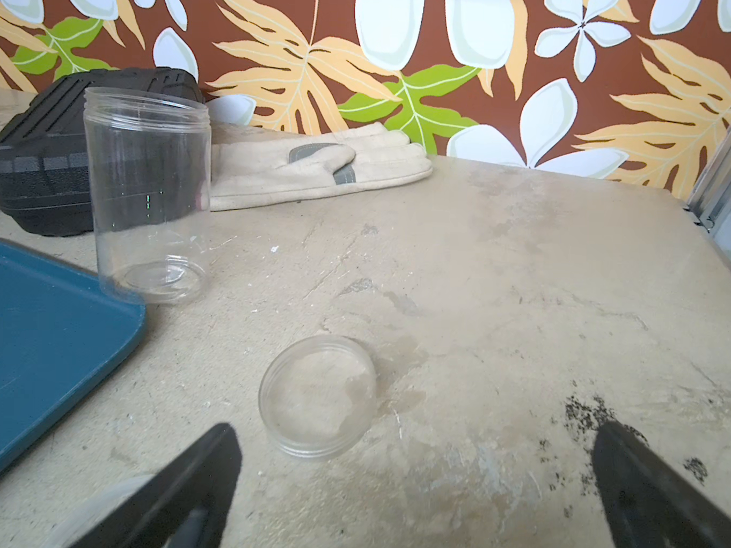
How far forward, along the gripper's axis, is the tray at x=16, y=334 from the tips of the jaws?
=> 113 mm
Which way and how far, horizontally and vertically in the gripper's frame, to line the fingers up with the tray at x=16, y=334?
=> left 252 mm / down 64 mm
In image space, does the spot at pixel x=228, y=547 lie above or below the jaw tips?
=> below
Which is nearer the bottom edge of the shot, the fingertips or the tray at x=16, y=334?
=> the fingertips
